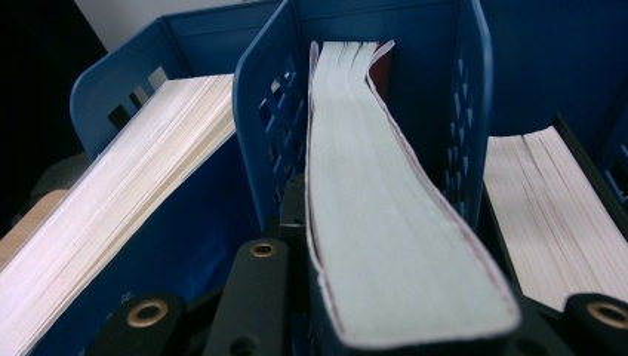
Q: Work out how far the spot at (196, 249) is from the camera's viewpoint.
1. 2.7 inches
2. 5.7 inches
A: 2.
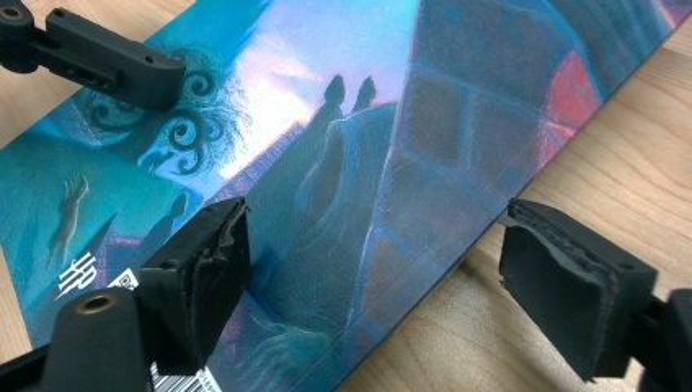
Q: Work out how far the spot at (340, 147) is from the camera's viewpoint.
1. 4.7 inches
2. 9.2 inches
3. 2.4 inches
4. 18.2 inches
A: 1.
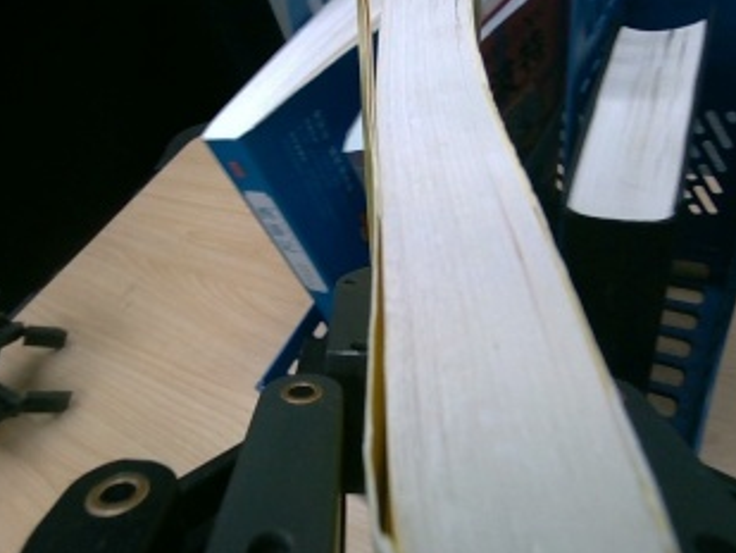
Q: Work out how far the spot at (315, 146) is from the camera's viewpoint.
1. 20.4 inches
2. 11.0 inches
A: 2.
